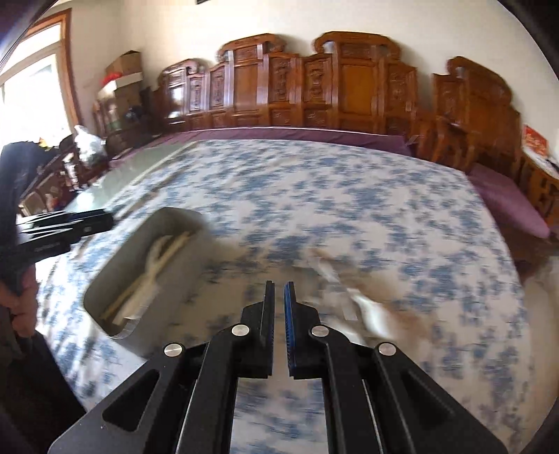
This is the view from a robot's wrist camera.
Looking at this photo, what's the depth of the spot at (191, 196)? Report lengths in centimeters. 43.4 cm
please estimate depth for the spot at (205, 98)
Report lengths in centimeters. 131.1 cm
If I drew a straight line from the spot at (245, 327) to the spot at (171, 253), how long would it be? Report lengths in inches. 10.1 in
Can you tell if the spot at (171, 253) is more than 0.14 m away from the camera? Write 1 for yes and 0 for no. 1
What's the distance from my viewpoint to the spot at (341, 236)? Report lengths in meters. 0.308 m
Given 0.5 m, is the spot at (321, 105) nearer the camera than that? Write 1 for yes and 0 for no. 0
